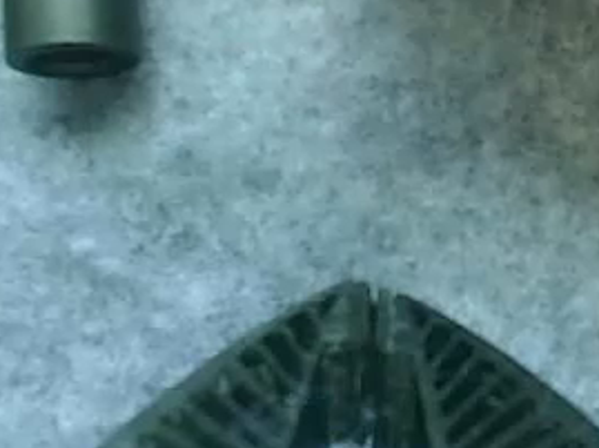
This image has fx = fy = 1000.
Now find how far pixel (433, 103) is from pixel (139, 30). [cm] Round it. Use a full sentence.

The distance from pixel (139, 30) to pixel (433, 103) is 4 cm.

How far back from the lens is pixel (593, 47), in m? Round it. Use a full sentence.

Along the camera's viewing axis, pixel (593, 47) is 0.14 m out.

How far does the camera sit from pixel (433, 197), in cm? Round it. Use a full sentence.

The camera is separated from pixel (433, 197) by 14 cm.

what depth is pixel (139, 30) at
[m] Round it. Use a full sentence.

Pixel (139, 30) has a depth from the camera of 0.14 m.

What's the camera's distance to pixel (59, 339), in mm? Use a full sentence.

The depth of pixel (59, 339) is 147 mm.

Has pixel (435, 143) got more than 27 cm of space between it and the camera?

no

